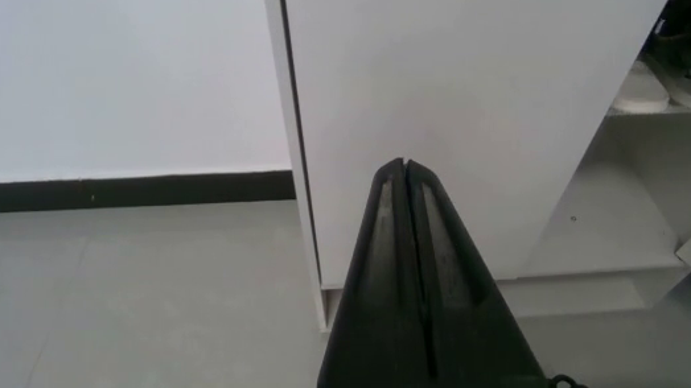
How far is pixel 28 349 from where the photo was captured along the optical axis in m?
0.486

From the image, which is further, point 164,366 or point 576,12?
point 164,366

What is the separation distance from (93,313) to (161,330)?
0.086m

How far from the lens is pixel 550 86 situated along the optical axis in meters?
0.232

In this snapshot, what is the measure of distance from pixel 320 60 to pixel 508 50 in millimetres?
96

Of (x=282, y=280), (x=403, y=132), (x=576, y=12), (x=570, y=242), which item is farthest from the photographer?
(x=282, y=280)

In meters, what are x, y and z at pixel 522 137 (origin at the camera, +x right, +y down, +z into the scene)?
(0.109, -0.035, 0.259)

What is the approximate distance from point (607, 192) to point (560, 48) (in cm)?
30.7

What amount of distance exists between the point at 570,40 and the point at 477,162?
0.090 m

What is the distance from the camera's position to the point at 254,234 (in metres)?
0.561

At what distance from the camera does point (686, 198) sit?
0.409 meters

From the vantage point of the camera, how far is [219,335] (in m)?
0.488

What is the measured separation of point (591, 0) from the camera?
0.197 m

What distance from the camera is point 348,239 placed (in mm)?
331

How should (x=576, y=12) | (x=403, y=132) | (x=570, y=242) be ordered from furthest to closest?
(x=570, y=242) → (x=403, y=132) → (x=576, y=12)

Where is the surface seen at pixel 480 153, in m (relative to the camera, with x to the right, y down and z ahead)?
(0.085, -0.026, 0.268)

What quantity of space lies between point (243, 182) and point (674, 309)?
0.554m

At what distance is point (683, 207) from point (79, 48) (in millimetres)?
622

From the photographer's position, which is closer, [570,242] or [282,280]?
[570,242]

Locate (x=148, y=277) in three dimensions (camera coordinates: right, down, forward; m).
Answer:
(-0.237, 0.101, 0.531)

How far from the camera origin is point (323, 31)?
204 mm

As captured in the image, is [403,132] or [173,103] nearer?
[403,132]

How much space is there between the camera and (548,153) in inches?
10.62
